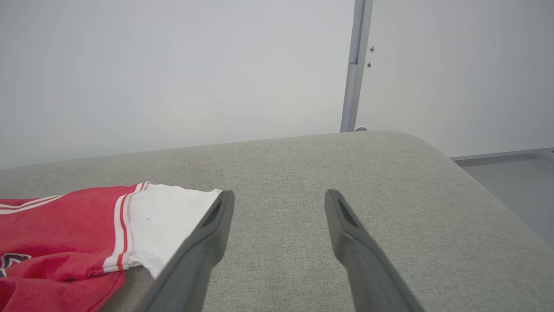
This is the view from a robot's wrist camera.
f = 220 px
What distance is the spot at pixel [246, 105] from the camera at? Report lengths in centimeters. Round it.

57 centimeters

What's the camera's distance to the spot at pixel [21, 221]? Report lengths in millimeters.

237 millimeters

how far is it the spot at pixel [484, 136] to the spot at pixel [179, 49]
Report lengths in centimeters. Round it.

101 centimeters

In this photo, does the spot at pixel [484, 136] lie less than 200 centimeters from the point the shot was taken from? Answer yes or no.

yes

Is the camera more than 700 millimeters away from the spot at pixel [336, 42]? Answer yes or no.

no

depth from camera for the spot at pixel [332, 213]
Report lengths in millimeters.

92 millimeters

